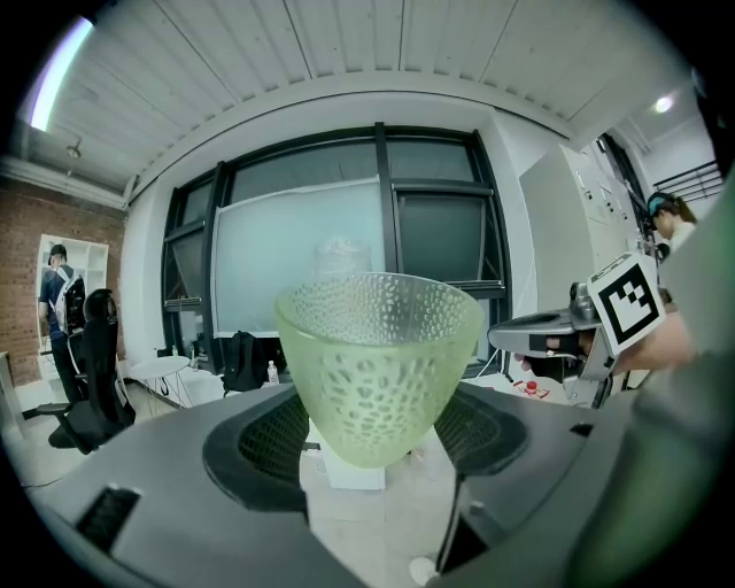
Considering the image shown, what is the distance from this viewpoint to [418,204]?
1.297 m

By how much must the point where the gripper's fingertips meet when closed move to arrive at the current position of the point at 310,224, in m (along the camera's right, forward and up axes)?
(-0.475, 1.178, 0.615)

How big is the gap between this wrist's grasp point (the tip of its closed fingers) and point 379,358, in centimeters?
7.6

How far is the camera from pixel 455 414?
0.066 metres

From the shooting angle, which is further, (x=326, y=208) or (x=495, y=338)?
(x=326, y=208)

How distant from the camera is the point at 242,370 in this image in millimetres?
1090

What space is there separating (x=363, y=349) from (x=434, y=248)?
4.768 feet

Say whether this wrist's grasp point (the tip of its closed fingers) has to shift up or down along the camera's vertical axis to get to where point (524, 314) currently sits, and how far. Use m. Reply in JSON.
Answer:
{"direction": "down", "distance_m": 0.082}

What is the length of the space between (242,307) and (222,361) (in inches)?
24.69

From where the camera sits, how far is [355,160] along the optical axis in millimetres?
1328

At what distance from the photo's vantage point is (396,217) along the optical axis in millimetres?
1180

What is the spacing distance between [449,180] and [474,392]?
5.059 feet

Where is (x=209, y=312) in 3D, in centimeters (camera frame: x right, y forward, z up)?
(-149.8, 128.4, -17.1)

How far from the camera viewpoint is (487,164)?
109.9 centimetres

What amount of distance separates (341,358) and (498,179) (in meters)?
1.743

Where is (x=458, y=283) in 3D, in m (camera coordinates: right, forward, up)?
(0.647, 1.172, 0.085)

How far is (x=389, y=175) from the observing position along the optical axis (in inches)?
46.41

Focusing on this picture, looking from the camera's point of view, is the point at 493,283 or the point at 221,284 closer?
the point at 493,283

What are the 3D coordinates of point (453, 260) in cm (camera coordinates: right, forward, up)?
(69.7, 134.7, 28.9)

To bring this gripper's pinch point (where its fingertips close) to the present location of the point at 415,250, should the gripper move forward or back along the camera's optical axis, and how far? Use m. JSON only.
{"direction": "forward", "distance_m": 1.225}

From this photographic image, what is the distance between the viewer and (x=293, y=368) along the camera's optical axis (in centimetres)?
5.8

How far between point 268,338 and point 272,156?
70.05 inches

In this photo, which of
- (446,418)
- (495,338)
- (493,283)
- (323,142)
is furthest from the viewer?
(323,142)

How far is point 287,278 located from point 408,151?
154.6 centimetres

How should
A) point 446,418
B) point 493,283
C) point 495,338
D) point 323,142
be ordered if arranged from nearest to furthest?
point 446,418 < point 495,338 < point 493,283 < point 323,142

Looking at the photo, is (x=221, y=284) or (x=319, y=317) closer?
(x=319, y=317)

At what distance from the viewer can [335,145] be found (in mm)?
1332
